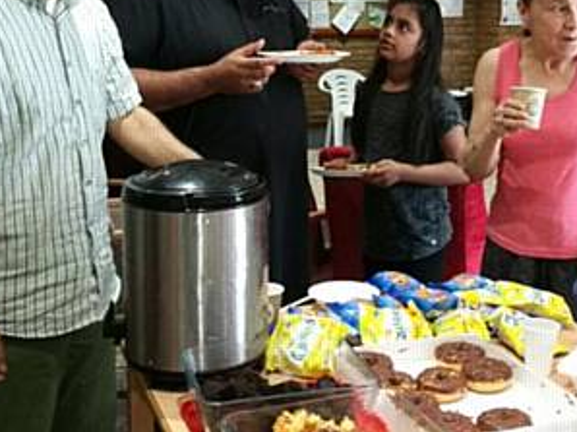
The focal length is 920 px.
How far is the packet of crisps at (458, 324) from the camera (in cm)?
178.2
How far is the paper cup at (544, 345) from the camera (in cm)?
162.6
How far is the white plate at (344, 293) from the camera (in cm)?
193.2
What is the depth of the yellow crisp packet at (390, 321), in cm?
175.0
